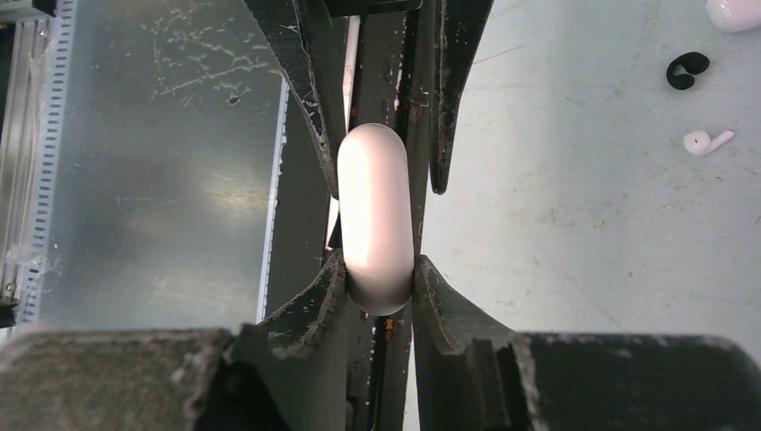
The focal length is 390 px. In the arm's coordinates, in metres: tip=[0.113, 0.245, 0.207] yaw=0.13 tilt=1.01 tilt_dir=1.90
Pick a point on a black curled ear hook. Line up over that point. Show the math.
Black curled ear hook: at (690, 60)
Spot straight below the gripper: (454, 257)
Offset right in the image: about 0.181 m
Offset up in the image: about 0.145 m
Image right, in the arm's axes = (cos(yaw), sin(yaw)) = (cos(0.13), sin(0.13)) = (0.992, 0.130)
Image up, in the arm's axes = (-sin(yaw), cos(yaw)) = (-0.130, 0.992)
Move = offset right * image right + offset up * image up = 0.181 * (0.992, 0.130) + 0.145 * (-0.130, 0.992) = (0.161, 0.167) m
Target = tip + move = (0.113, 0.245) + (0.161, 0.167) = (0.274, 0.412) m
Length of the move = sqrt(0.161^2 + 0.167^2) = 0.232 m
Lined up already (within 0.02 m)? 0.232 >= 0.02, so no
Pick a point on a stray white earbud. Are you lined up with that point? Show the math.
Stray white earbud: at (698, 143)
Spot straight below the gripper: (454, 257)
Offset right in the image: about 0.181 m
Offset up in the image: about 0.081 m
Image right, in the arm's axes = (cos(yaw), sin(yaw)) = (cos(0.13), sin(0.13)) = (0.992, 0.130)
Image up, in the arm's axes = (-sin(yaw), cos(yaw)) = (-0.130, 0.992)
Move = offset right * image right + offset up * image up = 0.181 * (0.992, 0.130) + 0.081 * (-0.130, 0.992) = (0.169, 0.104) m
Target = tip + move = (0.113, 0.245) + (0.169, 0.104) = (0.282, 0.349) m
Length of the move = sqrt(0.169^2 + 0.104^2) = 0.198 m
Lined up (within 0.02 m)? 0.198 >= 0.02, so no
